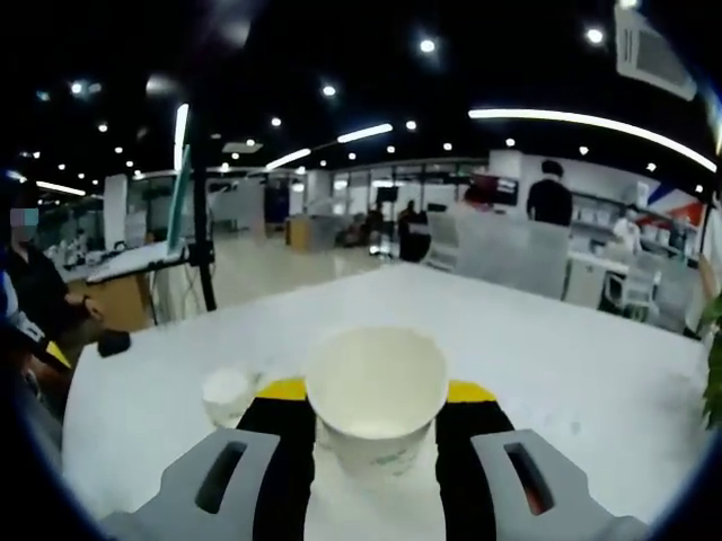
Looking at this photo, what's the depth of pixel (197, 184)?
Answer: 19 in
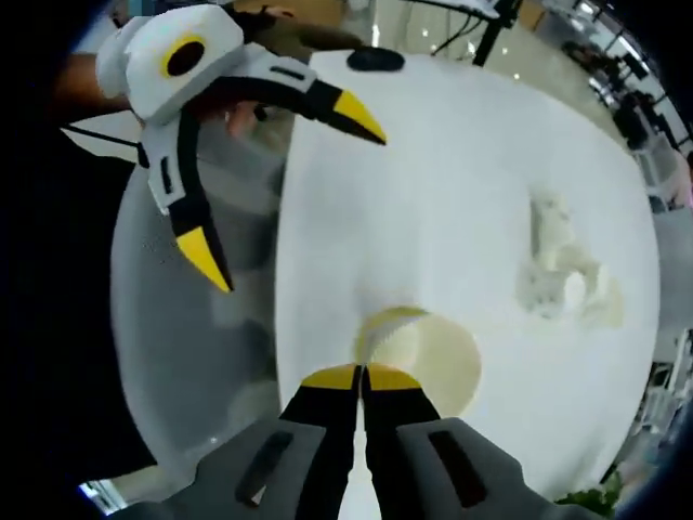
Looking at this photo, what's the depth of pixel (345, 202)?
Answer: 10 in
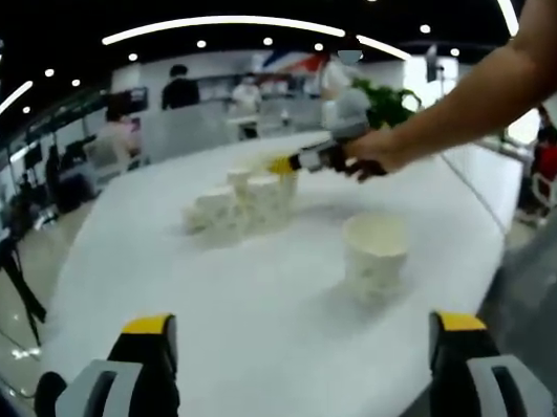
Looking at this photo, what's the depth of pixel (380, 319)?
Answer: 8 in
